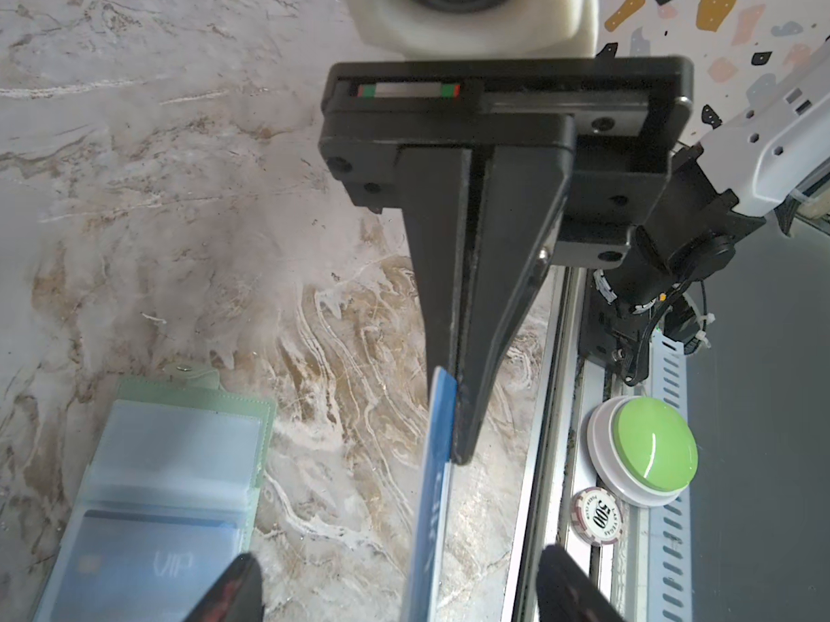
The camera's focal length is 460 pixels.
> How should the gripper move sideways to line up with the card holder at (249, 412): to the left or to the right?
Left
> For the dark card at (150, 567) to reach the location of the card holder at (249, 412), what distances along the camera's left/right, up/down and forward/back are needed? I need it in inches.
1.5 inches to the right / 2.8 inches up / 2.4 inches forward
